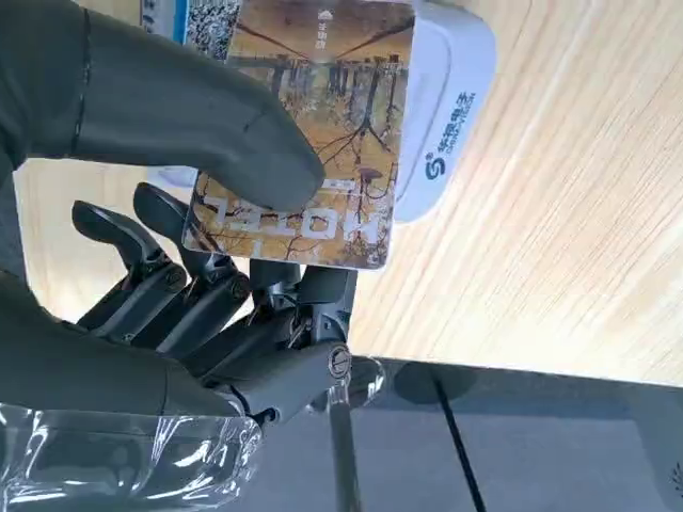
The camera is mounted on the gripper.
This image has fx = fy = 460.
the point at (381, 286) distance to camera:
271 millimetres
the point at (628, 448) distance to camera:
2119 millimetres
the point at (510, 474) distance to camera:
2157 millimetres
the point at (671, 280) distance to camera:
297 millimetres
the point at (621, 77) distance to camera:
212 millimetres
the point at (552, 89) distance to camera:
210 millimetres
